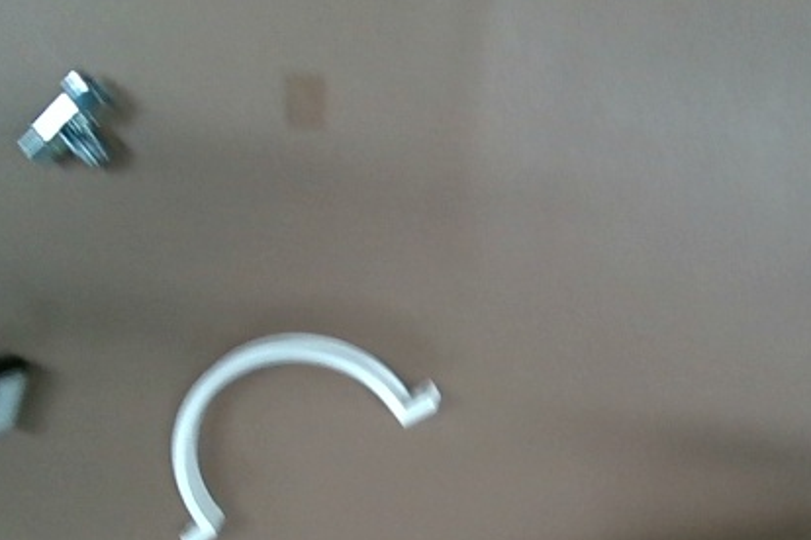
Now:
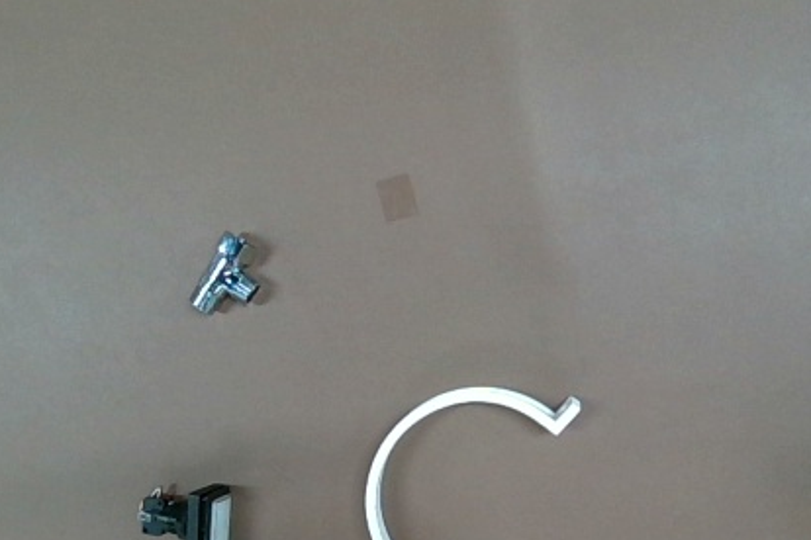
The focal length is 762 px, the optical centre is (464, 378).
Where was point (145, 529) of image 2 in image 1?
out of view
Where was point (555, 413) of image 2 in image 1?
[409, 397]
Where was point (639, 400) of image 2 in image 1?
[503, 408]
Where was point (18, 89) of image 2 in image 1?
out of view
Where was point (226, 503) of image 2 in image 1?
[16, 381]
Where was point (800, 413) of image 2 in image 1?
[657, 469]
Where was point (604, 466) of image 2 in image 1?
[444, 462]
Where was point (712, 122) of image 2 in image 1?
[685, 139]
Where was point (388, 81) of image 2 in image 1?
out of view
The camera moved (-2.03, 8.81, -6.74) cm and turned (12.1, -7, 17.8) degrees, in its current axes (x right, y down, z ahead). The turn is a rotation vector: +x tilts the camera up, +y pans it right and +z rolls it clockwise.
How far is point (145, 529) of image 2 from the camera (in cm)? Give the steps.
Same point in image 1: out of view, so can't triangulate
Depth ≈ 55.1 cm
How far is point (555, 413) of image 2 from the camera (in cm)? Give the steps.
Same point in image 1: (409, 397)
Lens distortion: small
With the camera's turn undone = (409, 397) rotated by (-12.1, 7, -17.8) degrees = (535, 561)
Shift in y = 561 - 413 = 148 px
Pixels from centre = 561 - 378 = 183 px
Depth = (focal length × move down - pixels from centre × move ahead) / shift = (762 × 8.81 - 183 × (-6.74)) / 148 = (6713.22 - (-1233.42)) / 148 = 7946.64 / 148 = 53.7 cm
